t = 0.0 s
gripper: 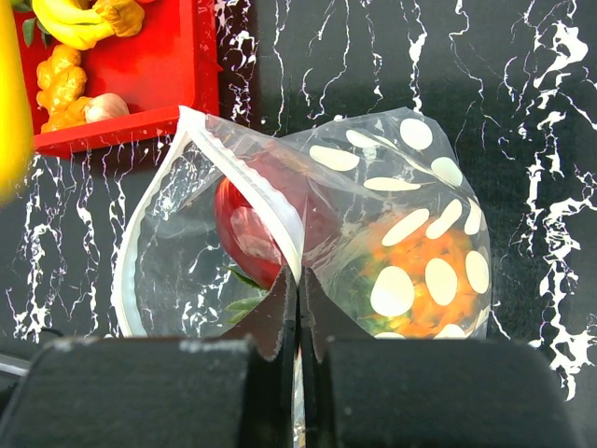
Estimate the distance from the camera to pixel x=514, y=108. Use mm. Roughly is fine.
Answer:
321 mm.
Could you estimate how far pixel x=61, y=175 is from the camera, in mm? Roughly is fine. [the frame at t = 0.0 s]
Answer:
482 mm.
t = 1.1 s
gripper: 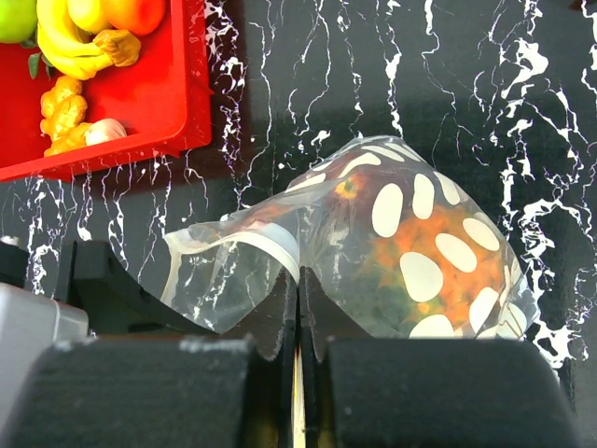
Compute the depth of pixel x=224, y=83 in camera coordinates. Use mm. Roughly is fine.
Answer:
438 mm.
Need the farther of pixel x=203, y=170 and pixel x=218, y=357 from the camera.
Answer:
Pixel x=203, y=170.
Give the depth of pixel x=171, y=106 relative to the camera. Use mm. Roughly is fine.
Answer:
454 mm.
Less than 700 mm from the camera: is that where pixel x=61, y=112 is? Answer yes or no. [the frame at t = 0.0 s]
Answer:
Yes.
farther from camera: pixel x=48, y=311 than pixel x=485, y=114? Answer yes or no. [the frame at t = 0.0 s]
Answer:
Yes.
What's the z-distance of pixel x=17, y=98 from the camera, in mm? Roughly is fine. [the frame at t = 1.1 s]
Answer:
476 mm.
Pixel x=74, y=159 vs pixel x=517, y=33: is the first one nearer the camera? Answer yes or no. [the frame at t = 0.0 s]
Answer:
No.
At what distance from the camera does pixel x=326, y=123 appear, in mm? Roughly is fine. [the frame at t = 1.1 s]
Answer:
392 mm.
